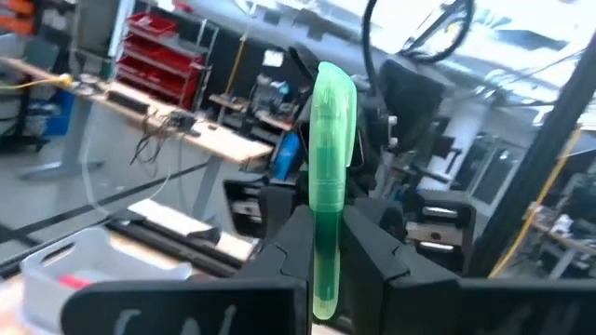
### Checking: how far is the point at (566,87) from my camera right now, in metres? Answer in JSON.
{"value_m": 0.494}

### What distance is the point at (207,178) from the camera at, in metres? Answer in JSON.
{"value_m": 2.264}

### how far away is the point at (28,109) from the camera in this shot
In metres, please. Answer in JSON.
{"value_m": 2.411}

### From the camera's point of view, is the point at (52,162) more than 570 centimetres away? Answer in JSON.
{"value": false}

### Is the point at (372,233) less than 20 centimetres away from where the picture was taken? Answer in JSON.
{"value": true}

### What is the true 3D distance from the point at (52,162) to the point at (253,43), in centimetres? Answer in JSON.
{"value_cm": 291.4}

